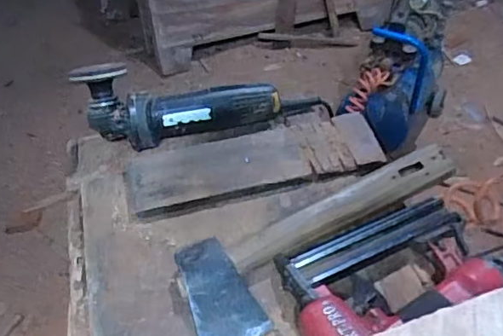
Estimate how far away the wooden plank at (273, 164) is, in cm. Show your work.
Edge pixels: (127, 189), (374, 135)
Actual size ~ 32.0 cm
Size in the image = sqrt((374 - 127)**2 + (189 - 135)**2) = 253 px
Focal length ~ 520 px
Distance from the camera = focal length * actual size / size in the image = 520 * 32.0 / 253 = 65.8 cm
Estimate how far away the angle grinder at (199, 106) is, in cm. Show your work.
Edge pixels: (68, 76), (332, 116)
Actual size ~ 36.4 cm
Size in the image = sqrt((332 - 68)**2 + (116 - 76)**2) = 267 px
Distance from the camera = focal length * actual size / size in the image = 520 * 36.4 / 267 = 70.9 cm
